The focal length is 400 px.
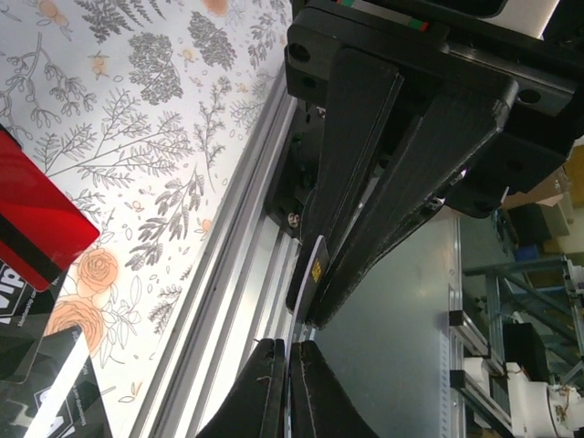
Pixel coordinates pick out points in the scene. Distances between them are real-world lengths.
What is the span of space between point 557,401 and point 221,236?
2.769ft

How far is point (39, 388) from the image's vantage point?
0.710 feet

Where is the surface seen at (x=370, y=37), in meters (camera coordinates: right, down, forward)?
(0.024, -0.054, 0.119)

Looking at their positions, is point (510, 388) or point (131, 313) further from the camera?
point (510, 388)

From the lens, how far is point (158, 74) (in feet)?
1.096

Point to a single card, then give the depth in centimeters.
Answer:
(316, 272), 11.3 centimeters

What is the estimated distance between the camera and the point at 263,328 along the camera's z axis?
36.4 centimetres

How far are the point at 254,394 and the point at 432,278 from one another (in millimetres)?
722

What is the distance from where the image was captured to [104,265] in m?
0.262

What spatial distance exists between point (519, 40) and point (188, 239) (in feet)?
0.870

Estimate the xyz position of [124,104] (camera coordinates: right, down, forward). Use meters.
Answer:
(-0.130, -0.089, 0.301)

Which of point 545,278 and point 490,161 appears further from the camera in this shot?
point 545,278

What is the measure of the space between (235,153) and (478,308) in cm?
338.5

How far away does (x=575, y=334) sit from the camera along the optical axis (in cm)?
278.6

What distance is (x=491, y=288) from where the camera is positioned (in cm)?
331.4

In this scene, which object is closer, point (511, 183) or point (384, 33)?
point (384, 33)

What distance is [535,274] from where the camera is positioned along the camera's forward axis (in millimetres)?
3511

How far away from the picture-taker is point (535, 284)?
3499mm
